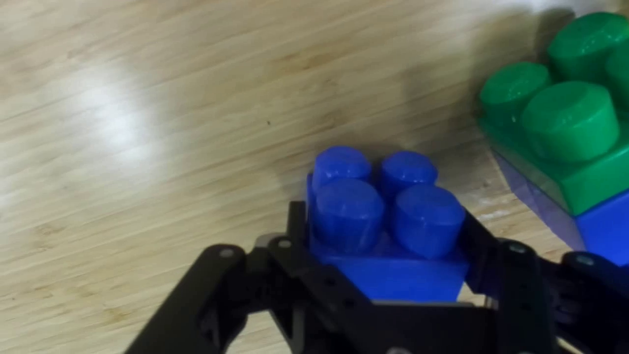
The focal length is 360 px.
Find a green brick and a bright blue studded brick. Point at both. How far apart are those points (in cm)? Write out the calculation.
Green brick: pixel (564, 122), depth ≈ 12.6 cm
Bright blue studded brick: pixel (393, 275), depth ≈ 13.7 cm
Difference in the image plane ≈ 8.0 cm
Depth difference = 13.7 − 12.6 = 1.1 cm
Straight-line distance = √(difference in the image plane² + depth difference²) = √(8.0² + 1.1²) = 8.1 cm
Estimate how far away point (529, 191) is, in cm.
16.2
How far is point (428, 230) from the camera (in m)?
0.13
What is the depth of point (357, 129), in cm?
17.9
